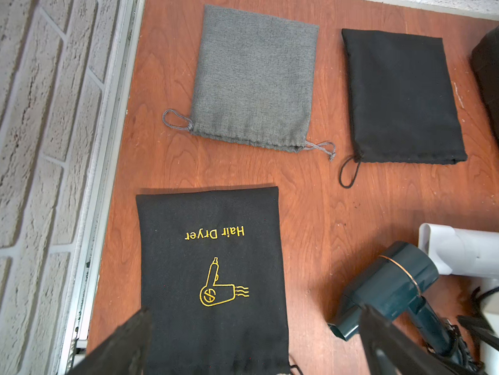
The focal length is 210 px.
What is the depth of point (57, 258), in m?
0.293
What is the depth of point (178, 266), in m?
0.311
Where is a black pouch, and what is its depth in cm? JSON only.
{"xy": [213, 279], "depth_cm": 31.1}
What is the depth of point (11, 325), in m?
0.238
